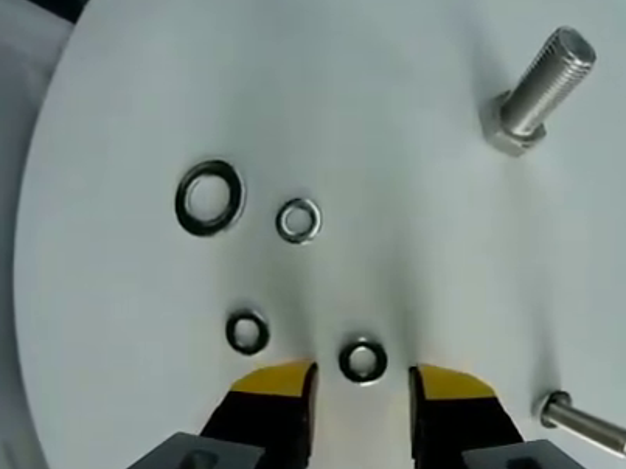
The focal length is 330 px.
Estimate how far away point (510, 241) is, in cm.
13.2
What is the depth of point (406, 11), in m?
0.163
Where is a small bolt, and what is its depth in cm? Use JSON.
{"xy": [589, 424], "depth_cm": 8.1}
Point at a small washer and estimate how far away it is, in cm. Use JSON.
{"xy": [364, 359], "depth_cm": 12.2}
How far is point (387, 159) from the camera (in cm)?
14.1
